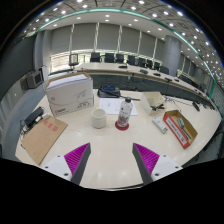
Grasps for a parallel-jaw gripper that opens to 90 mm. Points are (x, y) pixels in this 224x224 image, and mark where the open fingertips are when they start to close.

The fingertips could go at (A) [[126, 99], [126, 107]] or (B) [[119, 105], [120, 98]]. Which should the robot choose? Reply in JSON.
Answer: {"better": "A", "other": "misses"}

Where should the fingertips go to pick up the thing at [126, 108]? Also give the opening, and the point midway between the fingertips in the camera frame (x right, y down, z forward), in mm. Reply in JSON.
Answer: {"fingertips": [[119, 101], [134, 104]], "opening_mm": 79, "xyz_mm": [77, -45, 446]}

